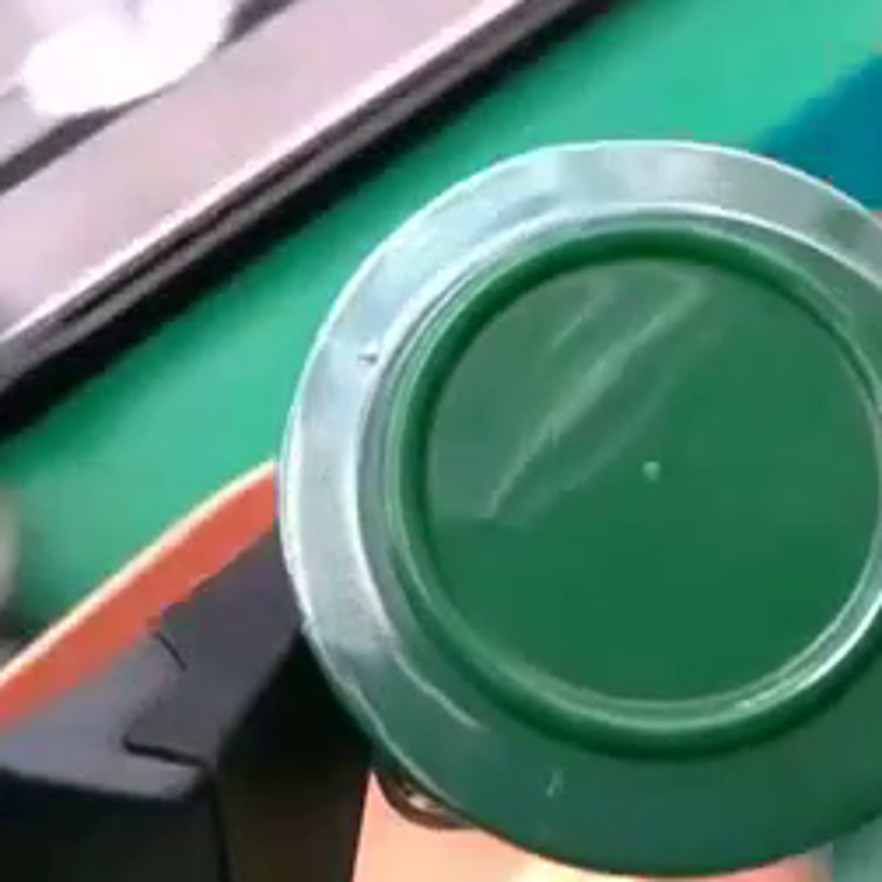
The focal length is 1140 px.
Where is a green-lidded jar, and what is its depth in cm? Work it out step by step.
Pixel: (656, 502)
Edge pixels: (656, 141), (656, 873)
Size in pixels = 873 - 141 = 732 px
Real size: about 4.8 cm
Depth = focal length * real size / size in pixels = 1140 * 4.8 / 732 = 7.5 cm
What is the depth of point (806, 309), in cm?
7.3
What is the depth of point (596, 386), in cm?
7.3
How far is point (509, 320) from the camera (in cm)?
7.5
